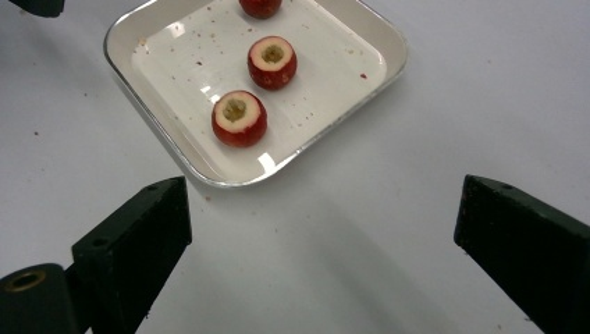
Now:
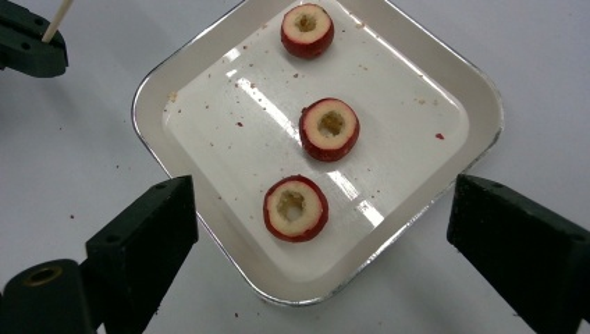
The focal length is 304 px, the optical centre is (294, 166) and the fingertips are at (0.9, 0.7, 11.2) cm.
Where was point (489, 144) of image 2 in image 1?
[396, 72]
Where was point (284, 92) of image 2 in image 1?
[239, 41]
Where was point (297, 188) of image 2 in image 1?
[240, 96]
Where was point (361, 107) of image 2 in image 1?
[301, 54]
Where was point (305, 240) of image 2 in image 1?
[246, 144]
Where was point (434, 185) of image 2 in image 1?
[355, 105]
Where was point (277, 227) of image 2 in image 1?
[222, 125]
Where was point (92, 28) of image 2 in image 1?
out of view
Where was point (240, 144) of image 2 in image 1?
[198, 78]
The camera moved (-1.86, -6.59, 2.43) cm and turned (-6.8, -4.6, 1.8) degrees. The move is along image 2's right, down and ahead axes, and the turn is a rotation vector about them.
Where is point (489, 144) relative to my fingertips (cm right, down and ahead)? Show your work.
Match in image 1: (396, 72)
Lens distortion: small
With the camera's turn undone = (396, 72) rotated by (6.8, 4.6, -1.8) degrees = (426, 23)
Shift in y = 23 − 144 = -121 px
Pixels from centre = 23 − 166 = -143 px
Depth = (focal length × move down − pixels from centre × move ahead) ÷ shift = (304 × (-6.59) − (-143) × 2.43) ÷ (-121) = (-2003.36 − (-347.49)) ÷ (-121) = -1655.87 ÷ (-121) = 13.7 cm
Right of the camera = (x − centre x) × depth ÷ focal length = (489 − 294) × 13.7 ÷ 304 = 8.8 cm
Down from the camera = (y − centre y) × depth ÷ focal length = (144 − 166) × 13.7 ÷ 304 = -1.0 cm
From the fingertips = (right, down, depth) − fingertips = (8.8, -1.0, 13.7) − (0.9, 0.7, 11.2) = (7.9, -1.7, 2.5) cm
Between the fingers? no
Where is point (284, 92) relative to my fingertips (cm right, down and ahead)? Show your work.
Match in image 1: (239, 41)
Lens distortion: small
With the camera's turn undone = (239, 41) rotated by (6.8, 4.6, -1.8) degrees = (257, 0)
Shift in y = 0 − 92 = -92 px
Pixels from centre = 0 − 166 = -166 px
Depth = (focal length × move down − pixels from centre × move ahead) ÷ shift = (304 × (-6.59) − (-166) × 2.43) ÷ (-92) = (-2003.36 − (-403.38)) ÷ (-92) = -1599.98 ÷ (-92) = 17.4 cm
Right of the camera = (x − centre x) × depth ÷ focal length = (284 − 294) × 17.4 ÷ 304 = -0.6 cm
Down from the camera = (y − centre y) × depth ÷ focal length = (92 − 166) × 17.4 ÷ 304 = -4.2 cm
From the fingertips = (right, down, depth) − fingertips = (-0.6, -4.2, 17.4) − (0.9, 0.7, 11.2) = (-1.5, -4.9, 6.2) cm
Between the fingers? no
